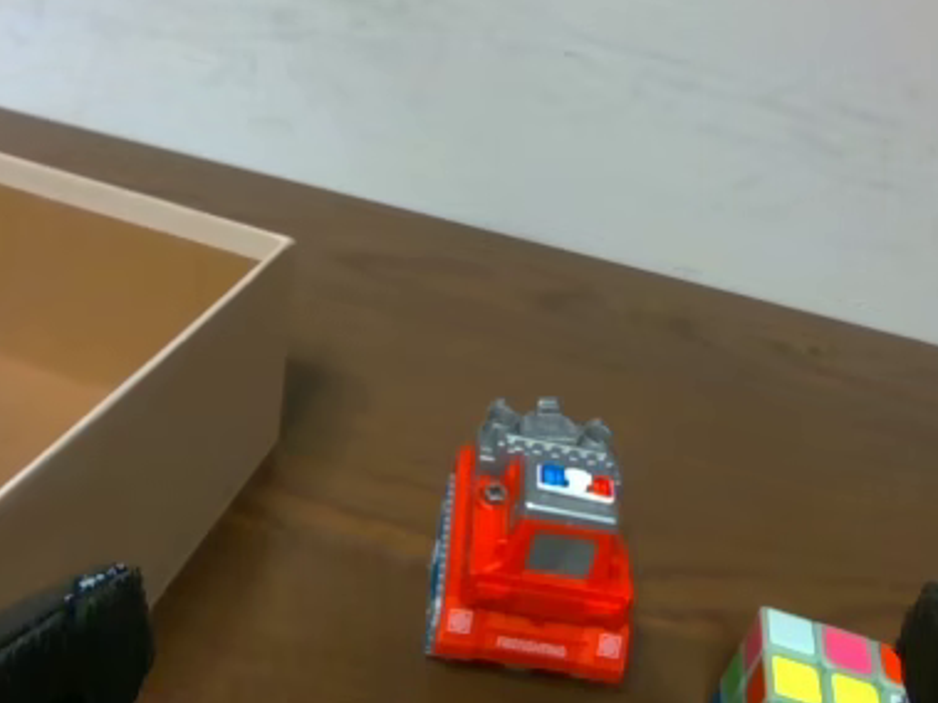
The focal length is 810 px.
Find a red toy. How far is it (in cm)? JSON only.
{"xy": [533, 590], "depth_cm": 26.6}
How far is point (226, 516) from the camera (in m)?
0.32
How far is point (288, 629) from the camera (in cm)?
28.2
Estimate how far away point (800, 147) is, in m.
0.56
